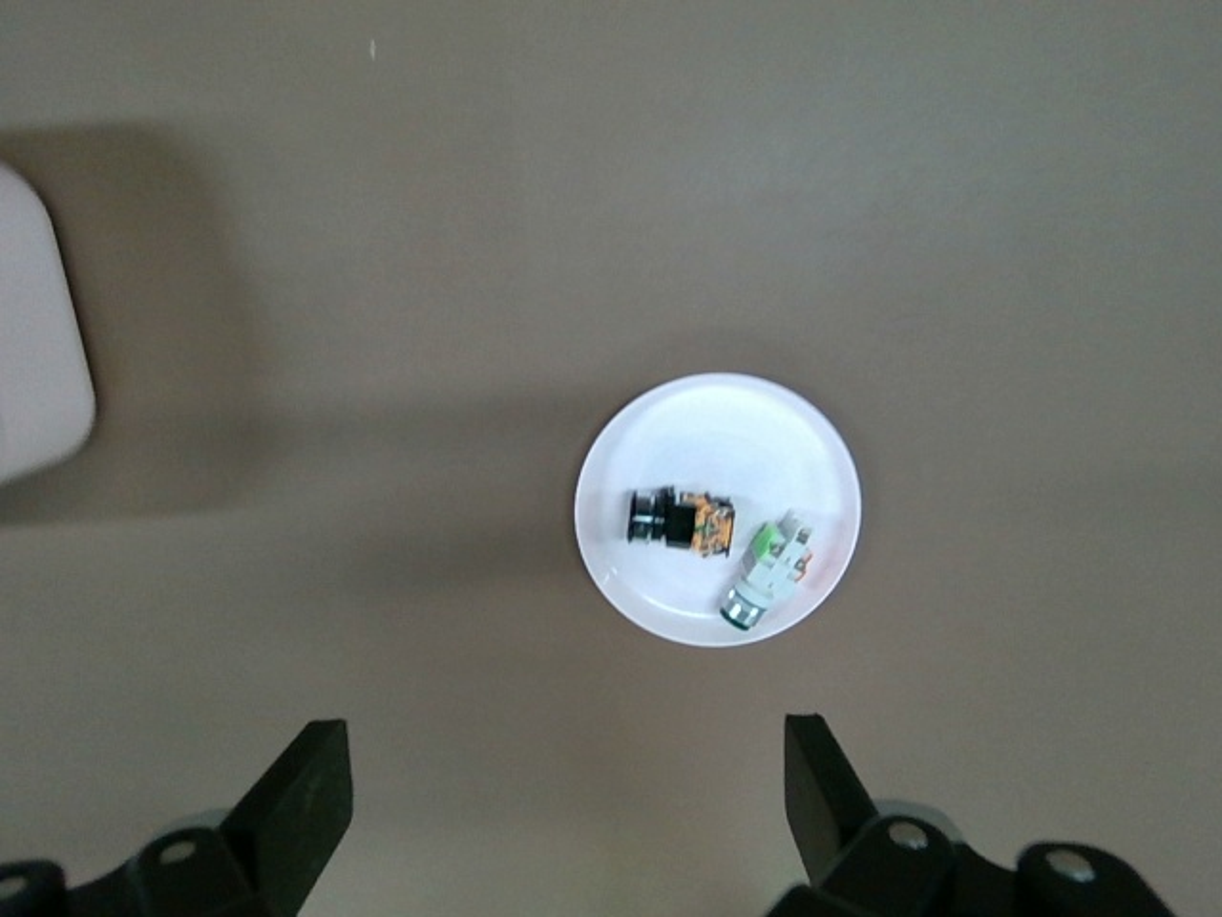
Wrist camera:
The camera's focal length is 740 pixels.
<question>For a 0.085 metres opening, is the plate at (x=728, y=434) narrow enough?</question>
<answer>no</answer>
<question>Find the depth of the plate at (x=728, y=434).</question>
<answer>around 47.7 centimetres</answer>
